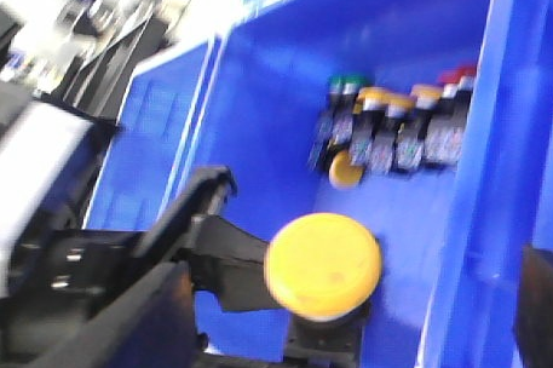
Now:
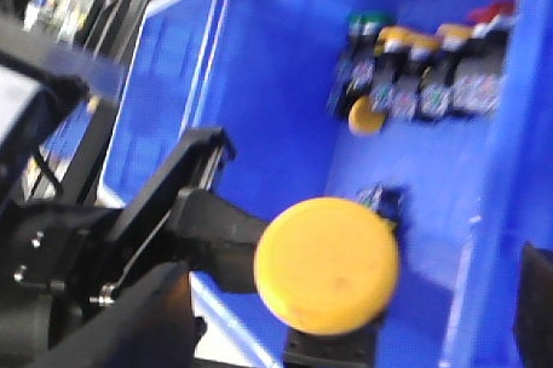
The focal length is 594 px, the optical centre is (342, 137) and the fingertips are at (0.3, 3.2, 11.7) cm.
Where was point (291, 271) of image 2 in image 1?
[296, 267]
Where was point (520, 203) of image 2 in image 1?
[480, 231]
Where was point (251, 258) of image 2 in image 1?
[256, 269]
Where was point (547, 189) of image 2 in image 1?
[503, 218]
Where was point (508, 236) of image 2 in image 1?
[471, 258]
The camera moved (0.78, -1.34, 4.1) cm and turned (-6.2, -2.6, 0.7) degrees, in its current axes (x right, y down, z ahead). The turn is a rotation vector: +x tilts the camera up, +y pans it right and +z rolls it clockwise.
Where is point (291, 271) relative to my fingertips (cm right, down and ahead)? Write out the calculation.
In image 1: (296, 267)
Lens distortion: small
With the camera's turn undone = (296, 267) rotated by (6.2, 2.6, -0.7) degrees = (325, 201)
Parallax in y = 201 - 271 = -70 px
Pixels from centre = 201 - 137 = 64 px
Depth = (focal length * move down - pixels from centre * move ahead) / parallax = (594 * (-1.34) - 64 * 4.1) / (-70) = (-795.96 - 262.4) / (-70) = -1058.36 / (-70) = 15.1 cm
Right of the camera = (x - centre x) * depth / focal length = (291 - 342) * 15.1 / 594 = -1.3 cm
Down from the camera = (y - centre y) * depth / focal length = (271 - 137) * 15.1 / 594 = 3.4 cm
Offset = (right, down, depth) - fingertips = (-1.3, 3.4, 15.1) - (0.3, 3.2, 11.7) = (-1.6, 0.2, 3.4) cm
Between the fingers? no
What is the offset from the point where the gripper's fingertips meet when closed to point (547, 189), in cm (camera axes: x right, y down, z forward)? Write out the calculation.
In image 1: (503, 218)
Lens distortion: small
With the camera's turn undone = (503, 218) rotated by (6.2, 2.6, -0.7) degrees = (531, 152)
Parallax in y = 152 - 189 = -37 px
Pixels from centre = 152 - 137 = 15 px
Depth = (focal length * move down - pixels from centre * move ahead) / parallax = (594 * (-1.34) - 15 * 4.1) / (-37) = (-795.96 - 61.5) / (-37) = -857.46 / (-37) = 23.2 cm
Right of the camera = (x - centre x) * depth / focal length = (547 - 342) * 23.2 / 594 = 8.0 cm
Down from the camera = (y - centre y) * depth / focal length = (189 - 137) * 23.2 / 594 = 2.0 cm
Offset = (right, down, depth) - fingertips = (8.0, 2.0, 23.2) - (0.3, 3.2, 11.7) = (7.7, -1.2, 11.5) cm
Between the fingers? no
